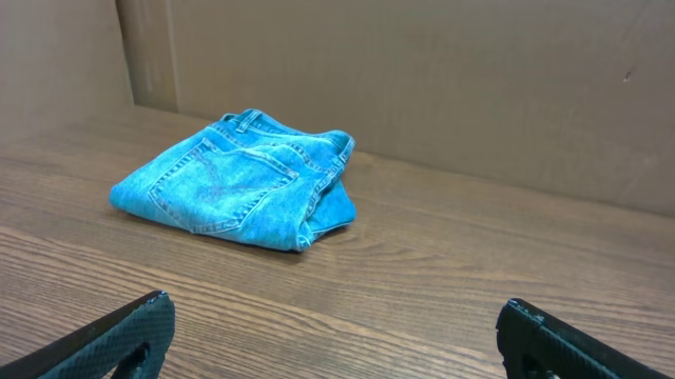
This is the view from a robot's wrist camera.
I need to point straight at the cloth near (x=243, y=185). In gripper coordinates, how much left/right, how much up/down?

109mm to the left / 95mm down

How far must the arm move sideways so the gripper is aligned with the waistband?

124mm to the left

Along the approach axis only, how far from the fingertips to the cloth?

282mm

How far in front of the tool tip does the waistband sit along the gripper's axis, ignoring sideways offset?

424mm

